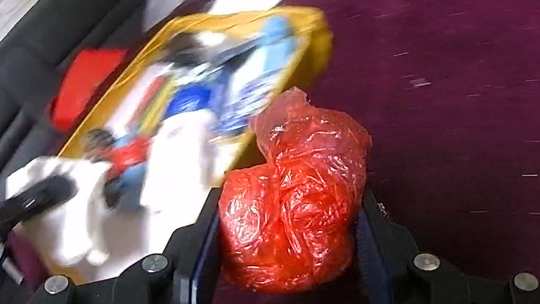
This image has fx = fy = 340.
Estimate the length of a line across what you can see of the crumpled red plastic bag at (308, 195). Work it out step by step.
Real size: about 4.5 cm
Edges: (223, 181), (360, 204)
Apparent size = sqrt((360 - 223)^2 + (204 - 181)^2) = 139 px
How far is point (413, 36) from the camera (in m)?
0.302
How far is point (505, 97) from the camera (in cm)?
22.3
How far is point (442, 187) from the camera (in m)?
0.199
